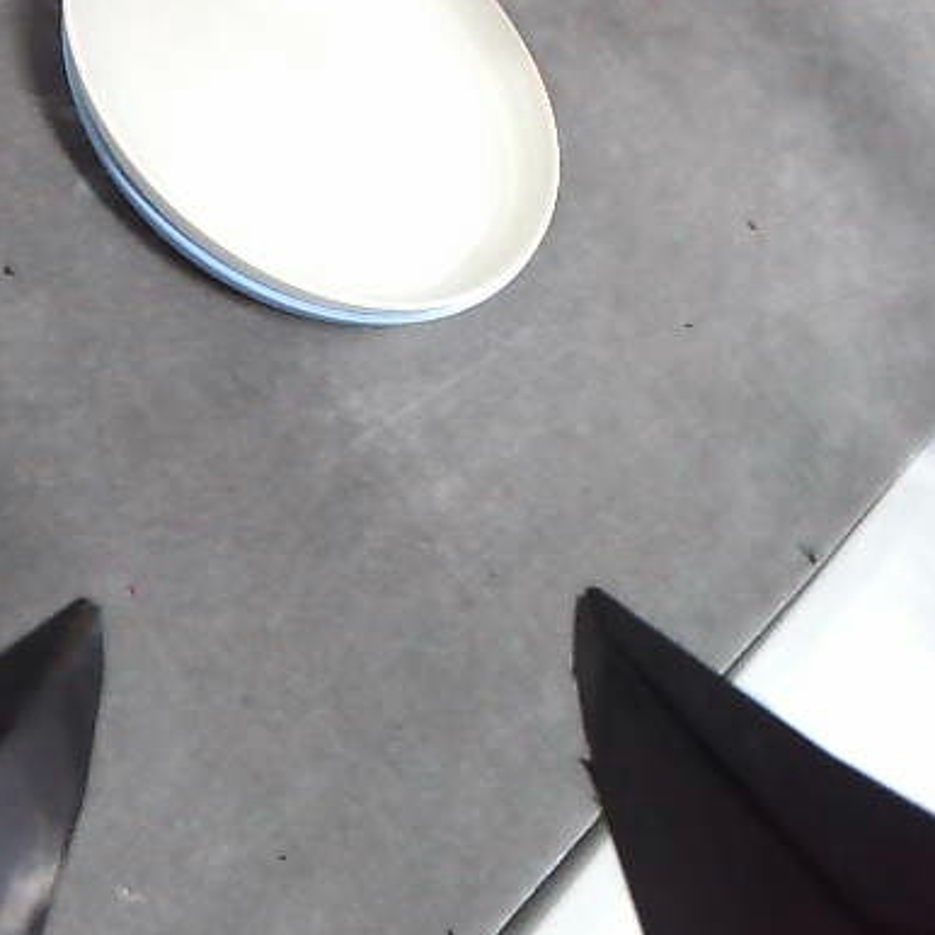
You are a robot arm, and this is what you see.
1. Approach-axis distance from fingertips to the white plate at pixel <306, 81>, please.
about 353 mm
2. how far left right up down to get on the white plate at pixel <306, 81>
left 16 mm, up 22 mm
